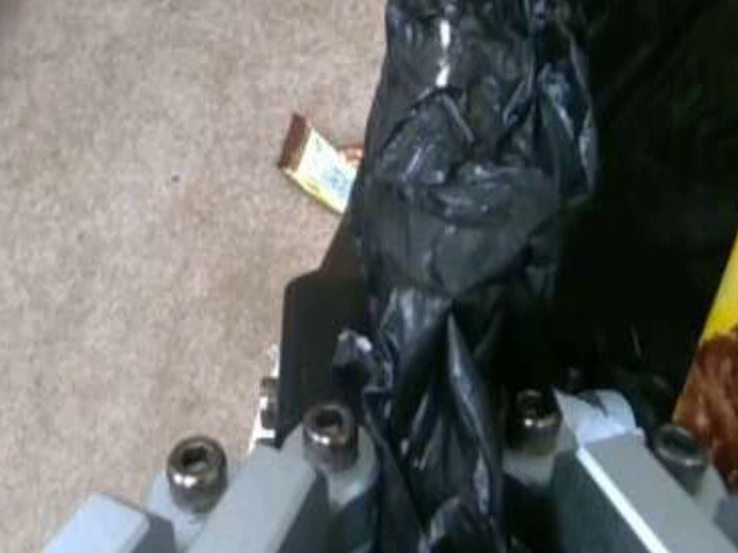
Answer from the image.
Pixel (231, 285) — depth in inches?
approx. 20.5 inches
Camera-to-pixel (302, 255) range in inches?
approx. 20.8 inches
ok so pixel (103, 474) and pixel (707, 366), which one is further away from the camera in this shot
pixel (103, 474)
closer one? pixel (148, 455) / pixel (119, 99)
pixel (148, 455)
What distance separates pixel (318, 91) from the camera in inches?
approx. 23.6 inches
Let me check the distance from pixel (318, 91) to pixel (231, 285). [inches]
approx. 6.6 inches
